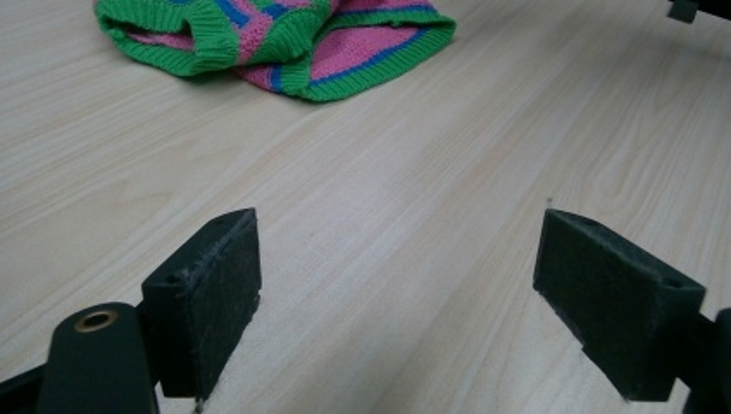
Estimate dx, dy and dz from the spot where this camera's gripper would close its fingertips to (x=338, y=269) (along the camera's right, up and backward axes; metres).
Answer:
(-0.021, -0.020, -0.048)

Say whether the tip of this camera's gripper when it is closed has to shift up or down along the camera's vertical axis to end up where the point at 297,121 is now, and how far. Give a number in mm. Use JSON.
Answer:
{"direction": "up", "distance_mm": 57}

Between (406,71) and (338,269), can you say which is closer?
(338,269)

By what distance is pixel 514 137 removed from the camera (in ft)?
0.726

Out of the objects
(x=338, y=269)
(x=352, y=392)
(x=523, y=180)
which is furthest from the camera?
(x=523, y=180)

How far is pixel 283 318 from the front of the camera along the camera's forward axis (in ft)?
0.483

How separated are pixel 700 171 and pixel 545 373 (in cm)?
16.8

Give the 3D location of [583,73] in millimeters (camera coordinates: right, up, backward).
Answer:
(157, 97, -268)

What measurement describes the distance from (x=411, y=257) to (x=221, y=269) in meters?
0.106

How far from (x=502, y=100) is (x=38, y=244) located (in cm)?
25.7

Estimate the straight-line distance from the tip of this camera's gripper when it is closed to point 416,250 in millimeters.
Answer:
59

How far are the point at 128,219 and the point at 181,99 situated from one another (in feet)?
0.282

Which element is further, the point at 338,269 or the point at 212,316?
the point at 338,269

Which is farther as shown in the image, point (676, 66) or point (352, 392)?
point (676, 66)

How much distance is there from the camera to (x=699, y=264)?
17.6cm

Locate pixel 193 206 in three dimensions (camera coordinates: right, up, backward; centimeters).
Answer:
(-8.0, 0.1, -17.5)

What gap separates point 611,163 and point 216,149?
22.2 centimetres

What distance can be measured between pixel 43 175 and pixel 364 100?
171mm

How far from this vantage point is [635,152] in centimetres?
22.2

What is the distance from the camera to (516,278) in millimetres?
165

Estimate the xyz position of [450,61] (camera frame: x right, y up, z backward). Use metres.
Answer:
(0.060, 0.103, -0.265)

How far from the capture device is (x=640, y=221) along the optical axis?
19.0cm

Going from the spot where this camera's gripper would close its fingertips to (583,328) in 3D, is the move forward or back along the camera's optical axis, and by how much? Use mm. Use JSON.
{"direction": "back", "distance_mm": 37}

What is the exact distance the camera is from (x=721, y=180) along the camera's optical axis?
212 mm

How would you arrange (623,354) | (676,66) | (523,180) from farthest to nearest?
(676,66), (523,180), (623,354)

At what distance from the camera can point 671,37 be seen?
0.310 m

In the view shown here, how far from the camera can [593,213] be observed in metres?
0.191
